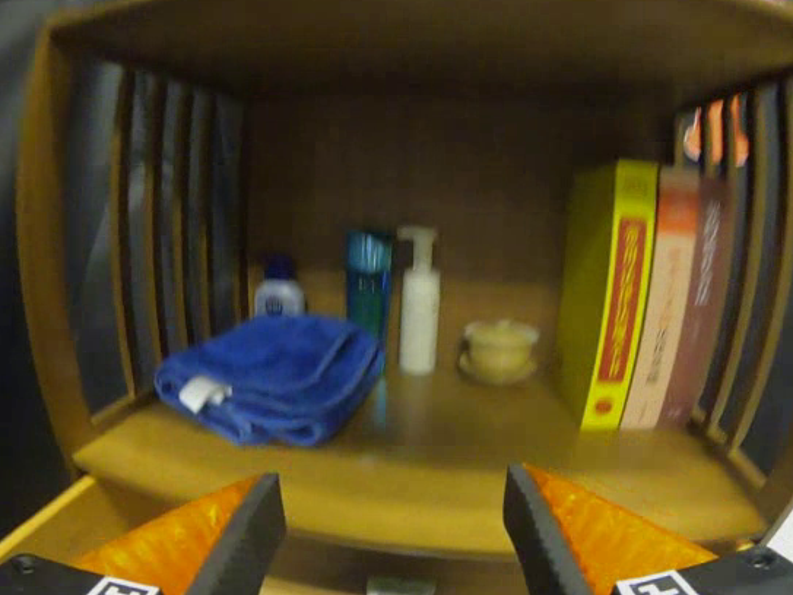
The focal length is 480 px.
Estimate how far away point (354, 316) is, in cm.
57.8
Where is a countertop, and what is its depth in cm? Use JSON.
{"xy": [444, 475], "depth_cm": 35.5}
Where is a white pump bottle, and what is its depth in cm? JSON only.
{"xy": [418, 303], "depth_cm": 56.7}
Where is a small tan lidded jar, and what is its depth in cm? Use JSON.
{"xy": [500, 350], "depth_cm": 53.1}
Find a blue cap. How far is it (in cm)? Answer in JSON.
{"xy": [279, 271], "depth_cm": 60.3}
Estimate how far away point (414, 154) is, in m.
0.586
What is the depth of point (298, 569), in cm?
35.0
